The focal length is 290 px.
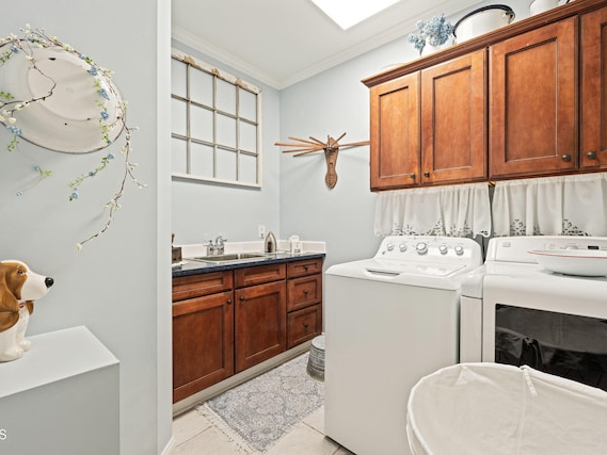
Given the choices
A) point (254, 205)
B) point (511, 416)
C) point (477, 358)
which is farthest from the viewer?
point (254, 205)

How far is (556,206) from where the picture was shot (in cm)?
155

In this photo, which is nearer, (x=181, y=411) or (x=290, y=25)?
(x=181, y=411)

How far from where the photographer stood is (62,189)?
107 centimetres

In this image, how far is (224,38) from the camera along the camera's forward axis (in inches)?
101

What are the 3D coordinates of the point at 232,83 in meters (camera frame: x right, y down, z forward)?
(-0.70, -1.42, 2.89)

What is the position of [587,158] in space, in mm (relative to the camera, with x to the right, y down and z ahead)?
(1308, -320, 1292)

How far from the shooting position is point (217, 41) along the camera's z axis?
259cm

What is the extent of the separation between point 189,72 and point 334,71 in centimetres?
134

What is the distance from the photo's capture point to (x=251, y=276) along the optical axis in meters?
2.23

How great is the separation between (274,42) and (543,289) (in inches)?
107

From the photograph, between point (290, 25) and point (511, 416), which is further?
point (290, 25)

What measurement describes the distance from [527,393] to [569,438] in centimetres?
12

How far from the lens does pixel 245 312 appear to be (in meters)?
2.19

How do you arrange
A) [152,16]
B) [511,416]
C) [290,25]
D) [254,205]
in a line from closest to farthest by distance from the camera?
[511,416] < [152,16] < [290,25] < [254,205]

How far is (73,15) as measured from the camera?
1.09 m

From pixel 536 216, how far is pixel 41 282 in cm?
227

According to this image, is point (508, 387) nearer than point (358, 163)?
Yes

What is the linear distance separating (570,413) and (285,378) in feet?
6.01

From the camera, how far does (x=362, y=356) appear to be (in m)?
1.43

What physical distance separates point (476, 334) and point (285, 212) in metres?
2.42

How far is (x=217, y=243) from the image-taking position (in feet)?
8.97

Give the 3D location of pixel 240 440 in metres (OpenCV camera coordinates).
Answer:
(-0.34, 1.17, 1.61)
